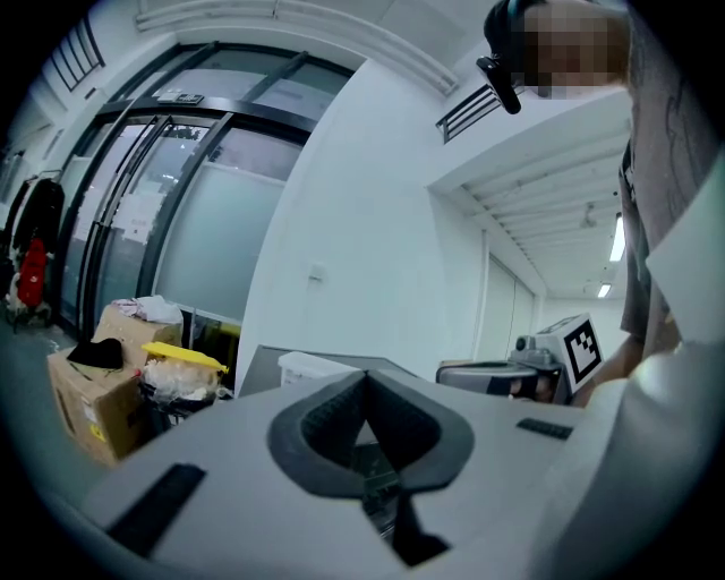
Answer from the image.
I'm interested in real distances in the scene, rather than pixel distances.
line length the spot at pixel [412, 313] to the spot at pixel [378, 145] = 1.52 meters
distance between the spot at pixel [259, 165] and the spot at pixel [496, 351] = 4.11 meters
range to the spot at pixel [485, 279] = 1.88 meters
the spot at pixel [325, 134] camera depth = 1.08 meters
the spot at pixel [378, 145]-to-spot at pixel [455, 194] depth gap = 0.32 meters
depth reading for the spot at pixel [496, 351] = 2.42 meters
lens-to-spot at pixel [412, 313] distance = 1.38 meters
